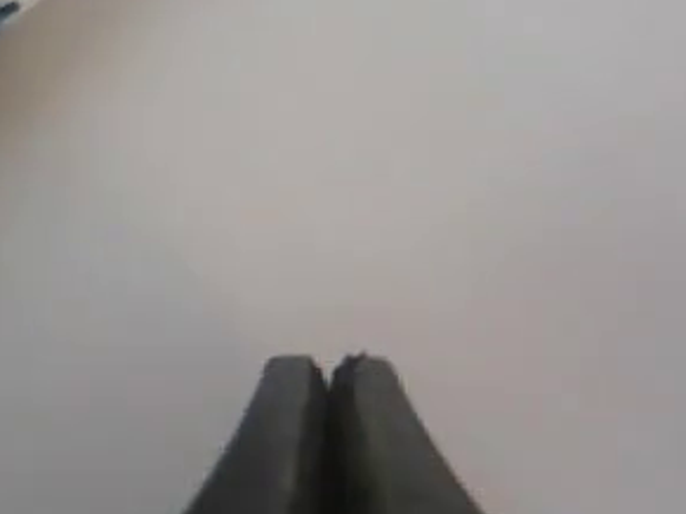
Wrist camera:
Q1. the depth at the paper near (505, 189)? A rough figure will do. Answer in a sentence.
A1. From the viewpoint of this photo, the paper near (505, 189) is 244 mm away.

Q2. The spot at (430, 178) vs the spot at (93, 194), which is nearer the lens? Answer in a sentence.
A2. The spot at (430, 178) and the spot at (93, 194) differ in depth, and the closer of them is the spot at (93, 194).

Q3. Quick check: how far is the paper near (505, 189) from the spot at (248, 234)? A rough figure will do. Answer in a sentence.
A3. The distance from the paper near (505, 189) to the spot at (248, 234) is 66 mm.

Q4. From the camera, how far is the spot at (248, 234)? A rough figure will do. Answer in a sentence.
A4. The spot at (248, 234) is at a depth of 203 mm.

Q5. Looking at this photo, would you say the spot at (166, 185) is nearer to the camera than the spot at (673, 310)? Return a boolean.
A5. true

